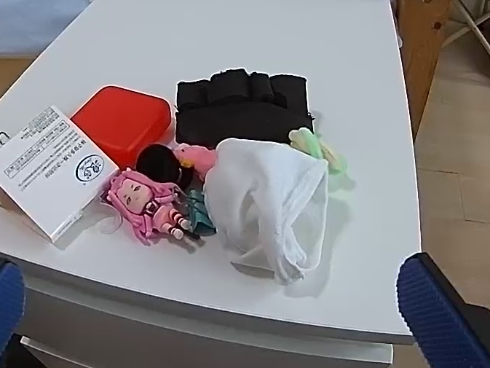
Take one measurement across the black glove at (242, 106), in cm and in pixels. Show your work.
True size ~ 8.9 cm
Edges: (177, 111), (307, 103)
Size in pixels = sqrt((307 - 177)**2 + (111 - 103)**2) = 130 px
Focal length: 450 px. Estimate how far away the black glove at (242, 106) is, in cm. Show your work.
Distance from the camera = focal length * true size / size in pixels = 450 * 8.9 / 130 = 30.8 cm
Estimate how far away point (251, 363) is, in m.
0.273
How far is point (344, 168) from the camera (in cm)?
28.0
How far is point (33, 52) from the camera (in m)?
0.670
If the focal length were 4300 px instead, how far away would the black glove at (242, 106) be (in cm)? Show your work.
Distance from the camera = focal length * true size / size in pixels = 4300 * 8.9 / 130 = 294.4 cm
